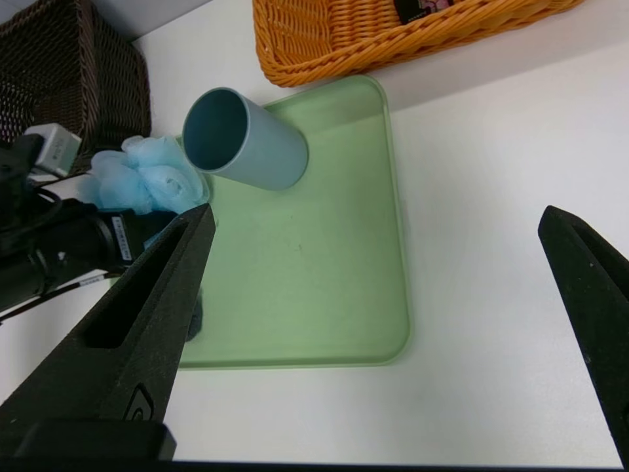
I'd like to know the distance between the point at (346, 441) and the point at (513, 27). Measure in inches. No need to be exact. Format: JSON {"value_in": 15}
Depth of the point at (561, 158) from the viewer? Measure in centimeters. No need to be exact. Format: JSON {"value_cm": 32}
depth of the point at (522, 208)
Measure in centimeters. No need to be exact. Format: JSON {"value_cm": 33}
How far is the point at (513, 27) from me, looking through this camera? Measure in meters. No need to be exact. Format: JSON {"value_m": 0.34}
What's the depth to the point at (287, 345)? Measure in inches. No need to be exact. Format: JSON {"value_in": 16}
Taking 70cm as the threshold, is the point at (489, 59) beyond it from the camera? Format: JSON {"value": false}
